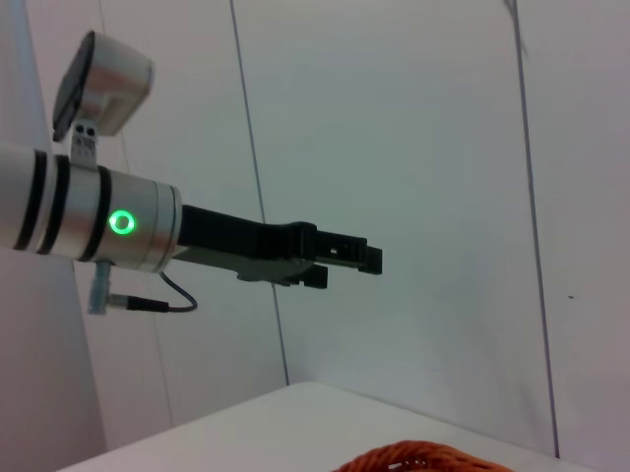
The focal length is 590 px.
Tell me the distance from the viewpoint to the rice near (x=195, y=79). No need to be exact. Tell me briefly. No rice in view, so I can't say.
